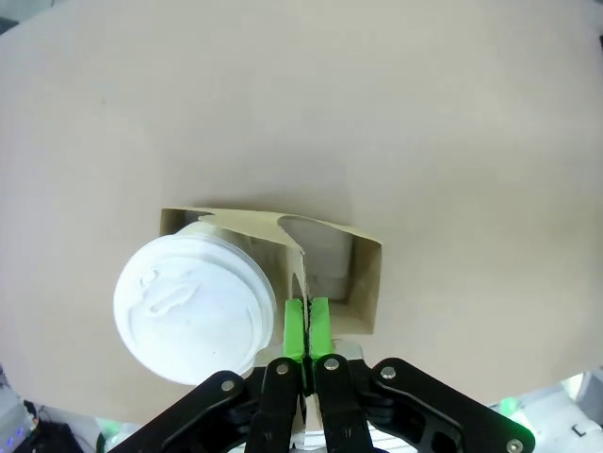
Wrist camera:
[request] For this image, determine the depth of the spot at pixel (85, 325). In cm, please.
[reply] About 37.8 centimetres from the camera.
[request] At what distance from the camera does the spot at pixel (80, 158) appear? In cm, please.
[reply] Looks like 34.9 centimetres.
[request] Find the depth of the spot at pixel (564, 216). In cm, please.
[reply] That's 35.7 centimetres.
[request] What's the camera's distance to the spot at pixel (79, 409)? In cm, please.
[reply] 40.0 centimetres or so.
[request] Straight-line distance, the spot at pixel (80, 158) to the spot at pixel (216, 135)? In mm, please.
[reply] The distance is about 178 millimetres.
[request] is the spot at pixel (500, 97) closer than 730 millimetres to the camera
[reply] yes
